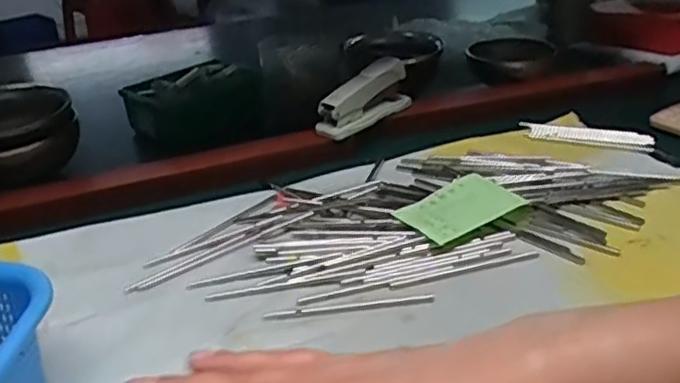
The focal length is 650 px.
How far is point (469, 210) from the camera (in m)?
0.540
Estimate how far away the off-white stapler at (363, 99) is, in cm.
69.3
